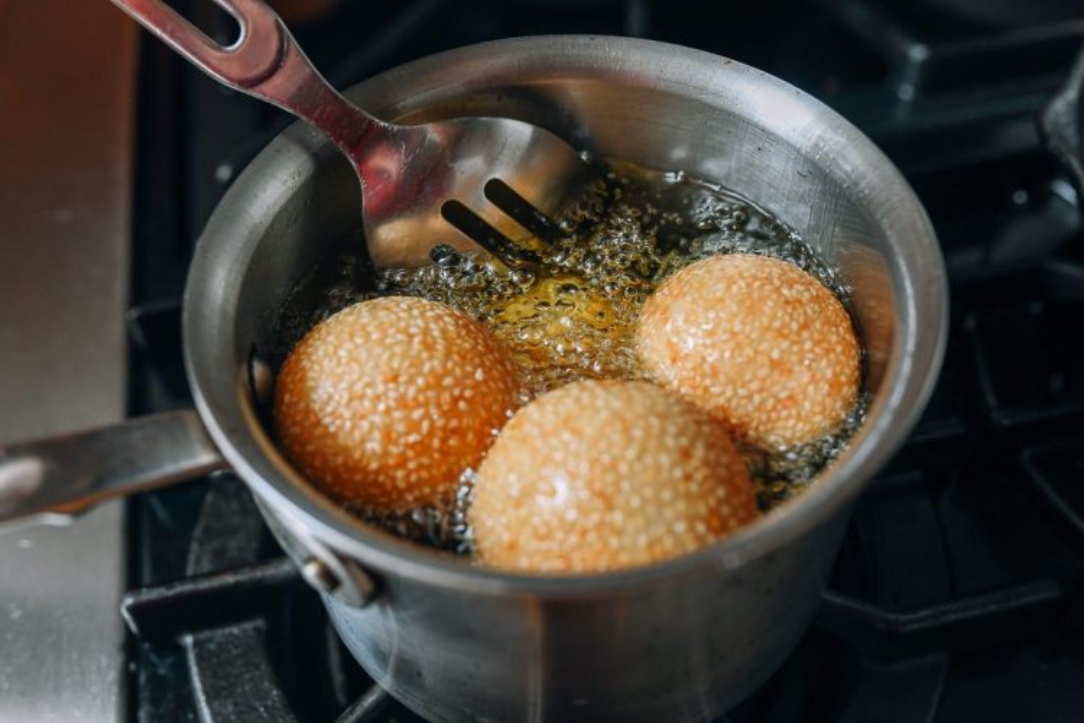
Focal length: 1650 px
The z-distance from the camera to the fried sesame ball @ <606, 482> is 36.3 centimeters.
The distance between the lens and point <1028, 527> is 46.1 centimeters.
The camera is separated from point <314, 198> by 43.3 centimeters.
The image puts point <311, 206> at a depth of 43.3 centimeters.
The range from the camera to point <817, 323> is 40.6 centimeters.
